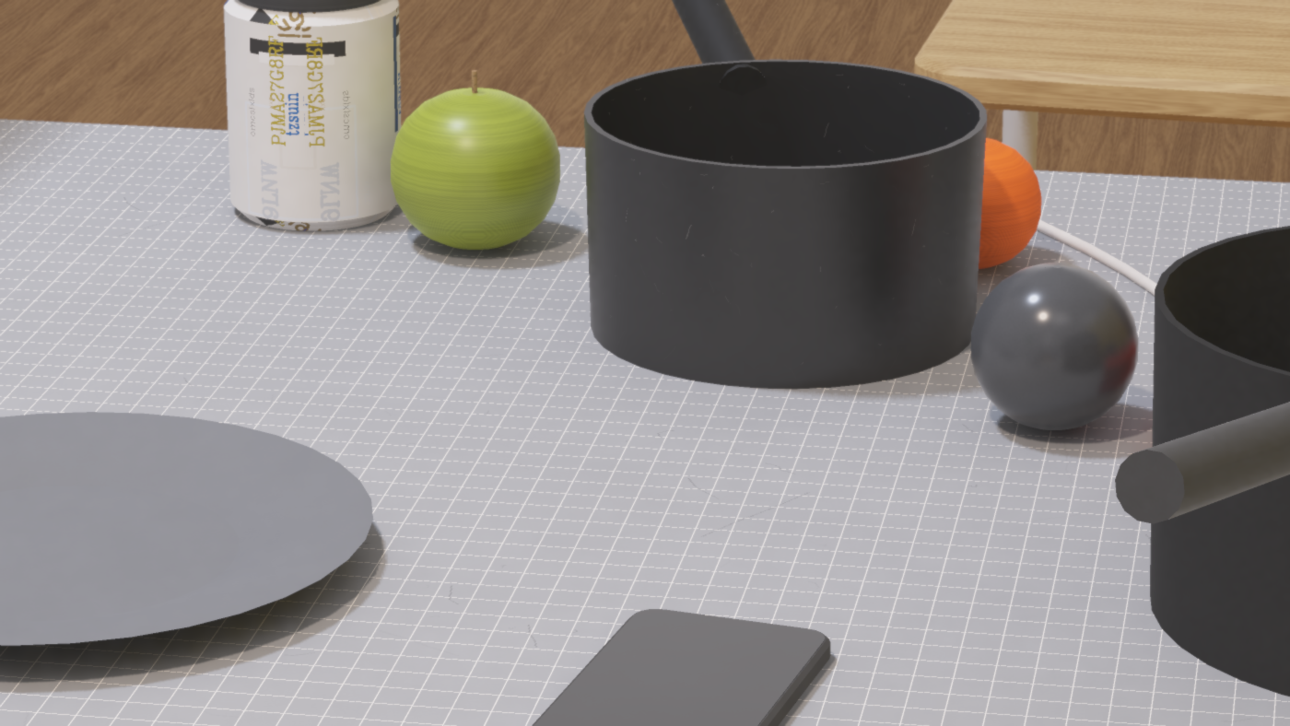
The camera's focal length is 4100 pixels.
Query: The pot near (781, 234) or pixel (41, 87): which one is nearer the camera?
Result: The pot near (781, 234)
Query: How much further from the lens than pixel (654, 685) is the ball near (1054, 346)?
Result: 0.22 m
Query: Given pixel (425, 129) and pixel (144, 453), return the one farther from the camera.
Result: Pixel (425, 129)
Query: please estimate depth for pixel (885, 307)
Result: 1.68 m
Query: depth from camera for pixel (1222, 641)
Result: 1.41 m
